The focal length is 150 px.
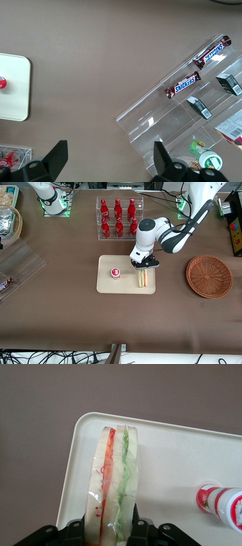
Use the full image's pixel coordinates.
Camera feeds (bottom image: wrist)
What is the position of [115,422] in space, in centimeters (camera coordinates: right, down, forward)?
(-1.2, -6.3, 26.9)

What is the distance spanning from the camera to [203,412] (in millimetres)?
270

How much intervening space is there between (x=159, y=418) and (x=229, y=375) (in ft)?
0.510

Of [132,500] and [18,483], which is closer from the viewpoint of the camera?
[132,500]

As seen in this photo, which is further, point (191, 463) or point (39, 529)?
point (191, 463)

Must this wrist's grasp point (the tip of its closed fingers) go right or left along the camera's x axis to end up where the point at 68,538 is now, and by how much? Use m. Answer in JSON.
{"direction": "left", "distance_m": 0.021}

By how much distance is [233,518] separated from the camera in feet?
0.574

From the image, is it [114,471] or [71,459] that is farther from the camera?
[71,459]

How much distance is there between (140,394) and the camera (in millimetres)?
275

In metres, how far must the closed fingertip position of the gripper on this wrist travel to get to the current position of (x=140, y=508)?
0.108

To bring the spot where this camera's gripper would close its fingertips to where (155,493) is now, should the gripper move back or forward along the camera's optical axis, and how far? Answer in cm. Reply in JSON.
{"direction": "forward", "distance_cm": 9.3}

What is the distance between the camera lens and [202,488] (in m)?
0.250

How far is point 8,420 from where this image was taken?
274 mm

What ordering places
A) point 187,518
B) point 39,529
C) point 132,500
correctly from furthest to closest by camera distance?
point 187,518
point 132,500
point 39,529

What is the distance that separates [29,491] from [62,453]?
0.091 m

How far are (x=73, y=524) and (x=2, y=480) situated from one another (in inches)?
9.27

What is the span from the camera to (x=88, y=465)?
263 mm

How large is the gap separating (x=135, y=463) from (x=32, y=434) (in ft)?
0.719

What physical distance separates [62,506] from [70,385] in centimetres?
22.4

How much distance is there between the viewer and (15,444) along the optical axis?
0.270 meters

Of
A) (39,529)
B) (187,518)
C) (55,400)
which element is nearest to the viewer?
(39,529)

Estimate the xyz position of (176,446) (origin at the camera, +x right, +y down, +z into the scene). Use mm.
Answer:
(97, -19, 263)

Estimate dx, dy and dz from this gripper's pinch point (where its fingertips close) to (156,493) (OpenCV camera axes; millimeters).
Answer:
(72, 10, 93)

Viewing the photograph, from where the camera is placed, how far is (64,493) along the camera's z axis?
25.2 cm

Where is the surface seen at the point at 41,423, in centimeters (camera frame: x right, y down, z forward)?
(-15.1, -6.3, 27.3)

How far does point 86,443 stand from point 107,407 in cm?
7.8

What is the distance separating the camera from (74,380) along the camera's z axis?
278 mm
